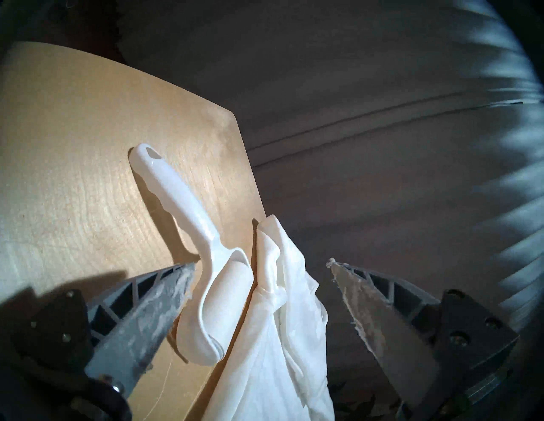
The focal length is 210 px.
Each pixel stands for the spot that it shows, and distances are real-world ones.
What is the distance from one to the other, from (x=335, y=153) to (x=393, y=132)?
28.8 cm

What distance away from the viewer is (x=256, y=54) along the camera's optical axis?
89.4cm

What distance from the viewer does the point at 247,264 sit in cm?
24.4

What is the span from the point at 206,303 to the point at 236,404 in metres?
0.095

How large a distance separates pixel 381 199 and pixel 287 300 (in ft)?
2.742

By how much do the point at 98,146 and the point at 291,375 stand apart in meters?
0.483

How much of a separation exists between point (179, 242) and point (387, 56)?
1.118 m

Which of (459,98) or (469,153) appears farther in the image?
(469,153)

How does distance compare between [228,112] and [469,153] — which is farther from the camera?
[469,153]

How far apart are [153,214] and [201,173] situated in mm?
110

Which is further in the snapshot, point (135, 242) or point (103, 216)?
point (135, 242)

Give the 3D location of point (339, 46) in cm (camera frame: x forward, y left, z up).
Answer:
(82.3, -31.7, 72.9)

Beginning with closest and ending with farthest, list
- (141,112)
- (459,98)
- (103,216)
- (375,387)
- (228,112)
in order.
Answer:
1. (103,216)
2. (141,112)
3. (228,112)
4. (459,98)
5. (375,387)

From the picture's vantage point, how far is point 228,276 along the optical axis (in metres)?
0.218

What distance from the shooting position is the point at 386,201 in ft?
3.227

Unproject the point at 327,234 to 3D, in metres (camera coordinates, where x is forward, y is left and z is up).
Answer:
(1.088, -0.313, -0.135)

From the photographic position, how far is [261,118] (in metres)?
0.972

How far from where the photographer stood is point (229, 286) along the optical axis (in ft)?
0.681

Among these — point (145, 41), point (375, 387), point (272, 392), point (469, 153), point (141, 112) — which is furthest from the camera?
point (375, 387)

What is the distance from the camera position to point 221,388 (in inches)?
6.68

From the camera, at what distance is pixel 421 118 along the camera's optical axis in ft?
2.816

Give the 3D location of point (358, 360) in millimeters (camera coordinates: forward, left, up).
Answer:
(1227, -596, -1007)

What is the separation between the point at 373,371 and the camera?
4.042 feet
